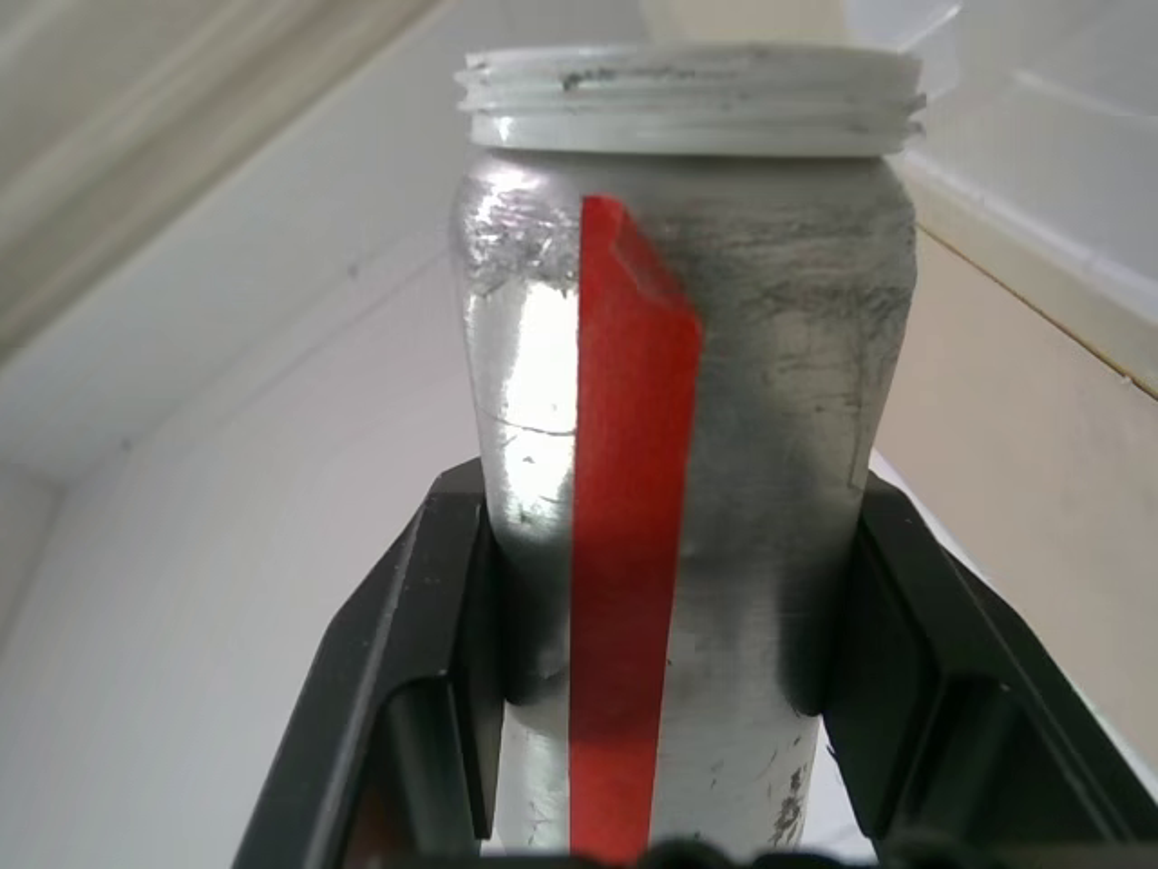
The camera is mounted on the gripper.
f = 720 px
How long would a straight line from the red strip @ (641, 335) to the jar @ (733, 154) be?
1: 1.9 in 2: 1.1 in 3: 0.6 in 4: 3.4 in
3: 0.6 in
how long is the thing, the lid
1: 1.6 in 2: 1.1 in
1: 1.6 in
